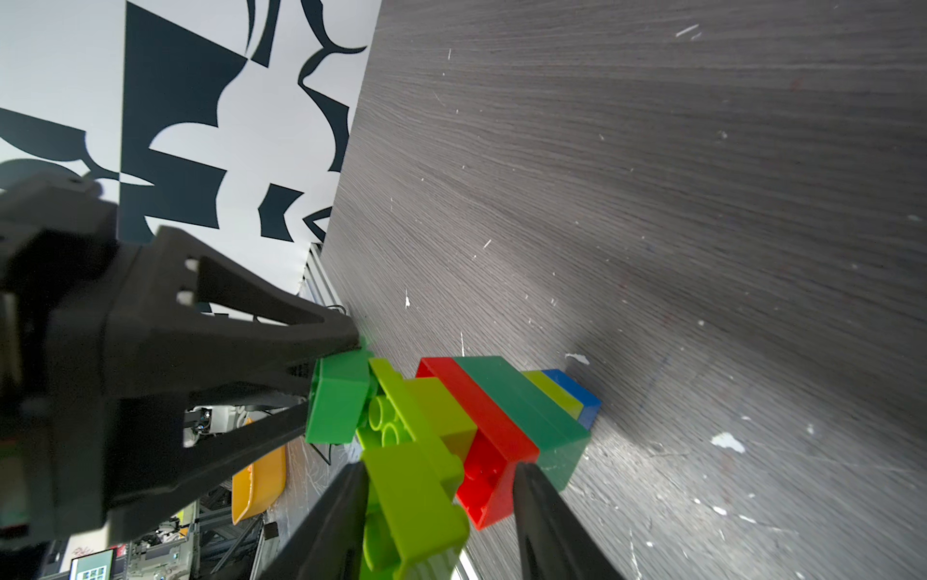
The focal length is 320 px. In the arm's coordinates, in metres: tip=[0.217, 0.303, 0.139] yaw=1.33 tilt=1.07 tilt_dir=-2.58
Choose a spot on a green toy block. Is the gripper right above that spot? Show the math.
Green toy block: pixel (452, 424)
Going straight down, the gripper lands at: (448, 478)
Offset right in the image: about -0.023 m
Offset up in the image: about 0.009 m
Image right, in the arm's axes = (cos(yaw), sin(yaw)) = (cos(1.33), sin(1.33)) = (0.238, 0.971)
Image up, in the arm's axes = (-sin(yaw), cos(yaw)) = (-0.971, 0.238)
Move = offset right * image right + offset up * image up = -0.023 * (0.238, 0.971) + 0.009 * (-0.971, 0.238) = (-0.014, -0.020) m
Target = tip + move = (0.217, 0.303) + (-0.014, -0.020) = (0.203, 0.283) m
Distance to move = sqrt((-0.014)^2 + (-0.020)^2) = 0.024 m
Lined up (within 0.02 m)? 0.024 >= 0.02, so no
